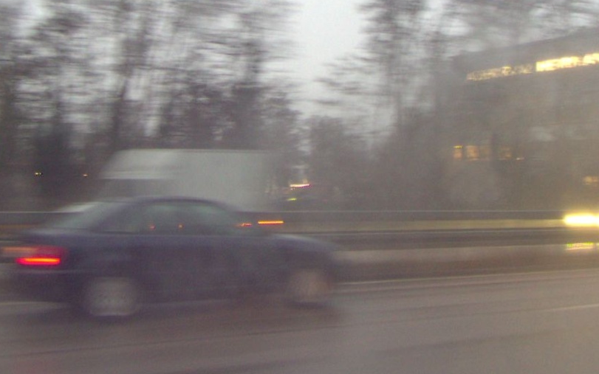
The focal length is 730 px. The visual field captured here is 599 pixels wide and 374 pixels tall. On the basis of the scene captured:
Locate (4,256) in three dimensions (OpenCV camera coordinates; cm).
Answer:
(-301, 69, 714)

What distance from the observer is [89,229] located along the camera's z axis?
7.76m

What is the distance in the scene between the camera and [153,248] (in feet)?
26.7

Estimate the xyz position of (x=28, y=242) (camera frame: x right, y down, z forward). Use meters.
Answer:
(-2.81, 0.55, 7.28)

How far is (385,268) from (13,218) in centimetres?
809

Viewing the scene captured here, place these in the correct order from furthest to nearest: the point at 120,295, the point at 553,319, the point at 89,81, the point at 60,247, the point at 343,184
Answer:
the point at 343,184, the point at 89,81, the point at 553,319, the point at 120,295, the point at 60,247

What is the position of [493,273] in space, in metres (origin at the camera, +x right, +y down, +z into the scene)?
(3.35, 1.46, 13.31)

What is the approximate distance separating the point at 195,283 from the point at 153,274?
1.82 ft

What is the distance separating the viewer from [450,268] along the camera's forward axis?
14.5 meters

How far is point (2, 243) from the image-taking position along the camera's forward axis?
7230 mm

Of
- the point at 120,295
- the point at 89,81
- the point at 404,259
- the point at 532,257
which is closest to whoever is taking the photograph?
the point at 120,295

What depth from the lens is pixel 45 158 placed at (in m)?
34.9

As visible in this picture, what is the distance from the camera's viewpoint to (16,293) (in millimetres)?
7304

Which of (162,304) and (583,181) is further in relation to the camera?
(583,181)

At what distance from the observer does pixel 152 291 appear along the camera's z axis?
323 inches

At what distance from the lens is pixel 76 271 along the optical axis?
759cm

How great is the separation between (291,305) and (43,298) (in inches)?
125

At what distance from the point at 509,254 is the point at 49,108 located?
99.7ft

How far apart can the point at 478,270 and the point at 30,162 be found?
27057 mm

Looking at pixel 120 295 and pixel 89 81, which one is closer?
pixel 120 295

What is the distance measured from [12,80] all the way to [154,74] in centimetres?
893

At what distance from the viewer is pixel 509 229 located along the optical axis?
16.3 metres
